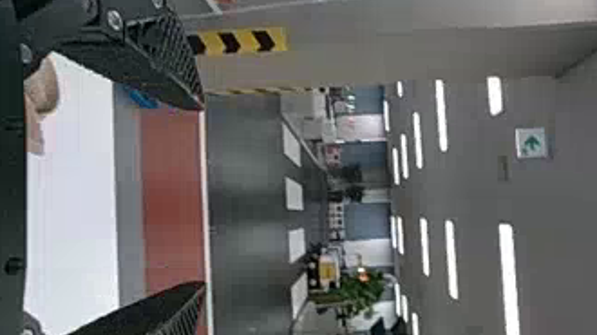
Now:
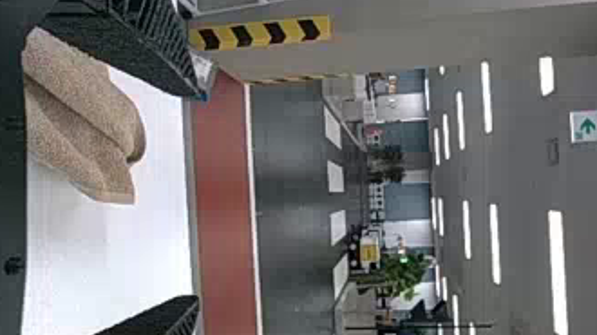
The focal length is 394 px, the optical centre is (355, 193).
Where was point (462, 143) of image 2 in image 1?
[419, 162]
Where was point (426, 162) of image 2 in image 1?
[385, 181]
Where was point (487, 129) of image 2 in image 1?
[442, 148]
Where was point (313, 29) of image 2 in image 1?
[268, 41]
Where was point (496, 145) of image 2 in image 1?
[451, 163]
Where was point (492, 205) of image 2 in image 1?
[448, 221]
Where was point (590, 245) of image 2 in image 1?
[538, 256]
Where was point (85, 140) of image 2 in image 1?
out of view
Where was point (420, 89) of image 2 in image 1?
[379, 111]
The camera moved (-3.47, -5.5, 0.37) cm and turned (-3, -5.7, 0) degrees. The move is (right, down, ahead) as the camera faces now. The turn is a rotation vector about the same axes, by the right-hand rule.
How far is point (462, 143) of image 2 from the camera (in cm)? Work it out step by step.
In image 1: (419, 162)
Lens distortion: small
With the camera's turn undone = (419, 162) rotated by (3, 5.7, 0) degrees = (461, 140)
Disparity in y = 140 − 143 = -3 px, too small to triangulate
Depth ≈ 854.9 cm
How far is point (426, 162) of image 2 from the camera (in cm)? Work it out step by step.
In image 1: (385, 181)
Lens distortion: small
With the camera's turn undone = (385, 181) rotated by (3, 5.7, 0) degrees = (425, 160)
Disparity in y = 160 − 162 = -2 px, too small to triangulate
Depth ≈ 1386.1 cm
